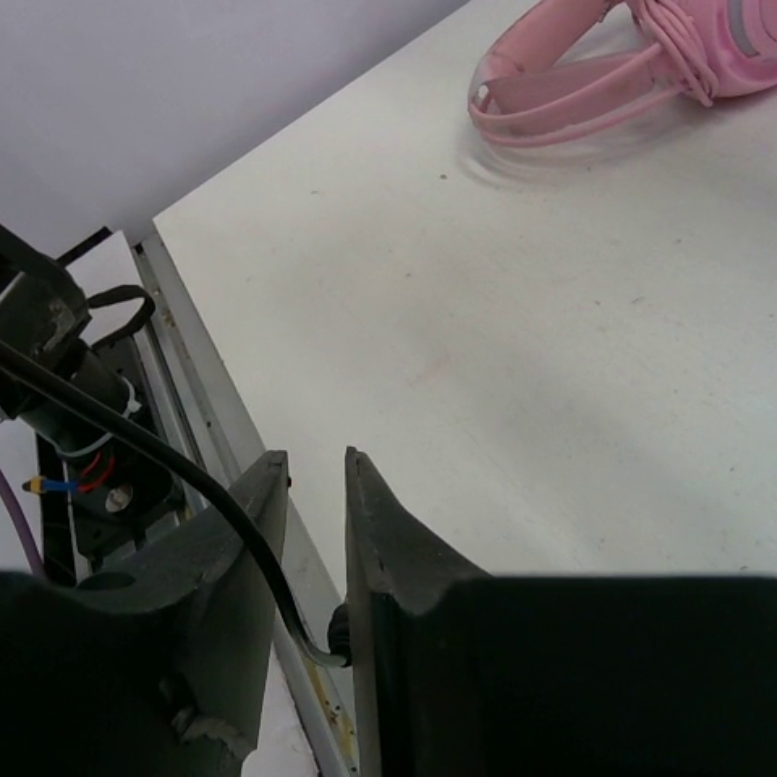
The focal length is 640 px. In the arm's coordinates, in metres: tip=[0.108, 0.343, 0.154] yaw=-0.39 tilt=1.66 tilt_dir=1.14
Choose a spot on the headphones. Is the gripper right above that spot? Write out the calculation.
Headphones: at (708, 49)
Where the gripper would land: (476, 679)
Error right in the picture ≈ 0.188 m
Error up in the picture ≈ 0.282 m
Picture right, in the arm's axes = (cos(yaw), sin(yaw)) = (cos(-0.39), sin(-0.39)) = (0.925, -0.380)
Picture up, in the arm's axes = (-sin(yaw), cos(yaw)) = (0.380, 0.925)
Move = error right × picture right + error up × picture up = 0.188 × (0.925, -0.380) + 0.282 × (0.380, 0.925) = (0.281, 0.189) m
New position = tip + move = (0.108, 0.343) + (0.281, 0.189) = (0.389, 0.532) m
Length of the move = √(0.281² + 0.189²) = 0.339 m
Lined up (within 0.02 m)? 0.339 ≥ 0.02, so no
